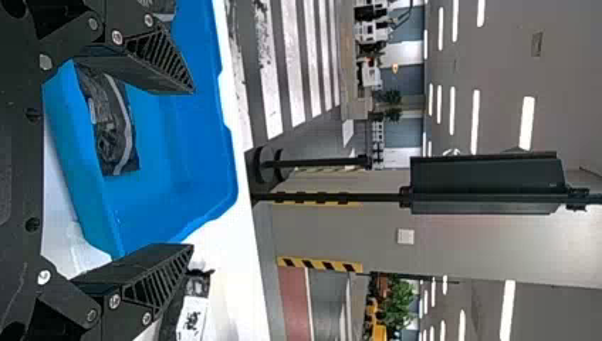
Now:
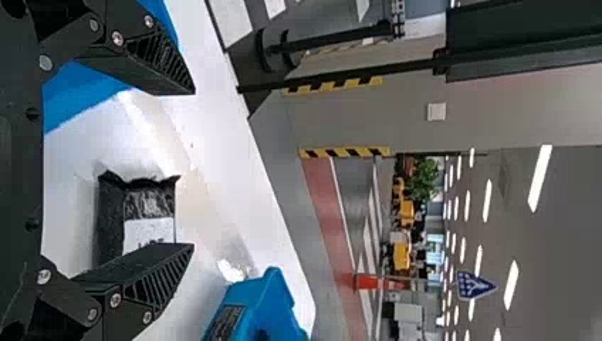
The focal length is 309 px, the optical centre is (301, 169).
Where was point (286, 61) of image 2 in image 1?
[276, 174]
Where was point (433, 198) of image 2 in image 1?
[408, 325]
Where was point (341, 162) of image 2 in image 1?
[316, 275]
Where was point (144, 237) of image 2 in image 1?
[190, 310]
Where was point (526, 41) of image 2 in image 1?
[470, 191]
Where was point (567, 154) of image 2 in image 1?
[528, 291]
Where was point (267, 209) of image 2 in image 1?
[257, 307]
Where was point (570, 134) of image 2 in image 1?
[521, 271]
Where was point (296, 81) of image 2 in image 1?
[281, 196]
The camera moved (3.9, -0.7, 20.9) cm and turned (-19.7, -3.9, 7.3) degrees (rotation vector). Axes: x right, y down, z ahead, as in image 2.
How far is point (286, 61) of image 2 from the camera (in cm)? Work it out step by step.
Match in image 1: (276, 174)
Lens distortion: small
Corrected for the turn = (276, 174) rotated by (19.7, 3.9, -7.3) degrees = (290, 66)
Parallax in y = 66 − 61 = 5 px, too small to triangulate
Estimated depth ≈ 264.9 cm
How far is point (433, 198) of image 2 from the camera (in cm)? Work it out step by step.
Match in image 1: (408, 325)
Lens distortion: small
Corrected for the turn = (408, 325) rotated by (19.7, 3.9, -7.3) degrees = (432, 195)
Parallax in y = 195 − 198 = -3 px, too small to triangulate
Estimated depth ≈ 1161.7 cm
